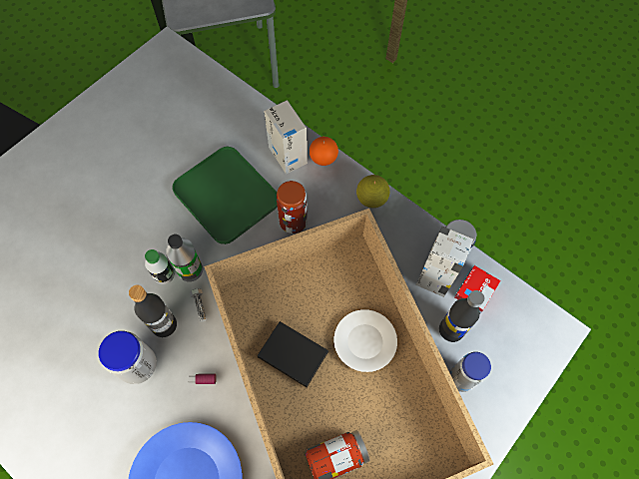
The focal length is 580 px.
As far as I can tell, the spot at pixel 165,460 is 123 centimeters from the camera.
The camera's distance to the jar at 292,207 comes out to 133 centimeters.
Between the spot at pixel 21,122 and the spot at pixel 316,468, the one more in the foreground is the spot at pixel 316,468.
Measured in 3D, the distance from the box at 444,261 to the jar at 292,207 is 36 centimeters.
As far as I can tell, the bottle at 461,316 is 120 centimeters from the camera.
The box at 444,261 sits 123 centimeters from the camera.
Straight-line distance, the spot at pixel 316,468 to the bottle at 461,316: 43 centimeters.
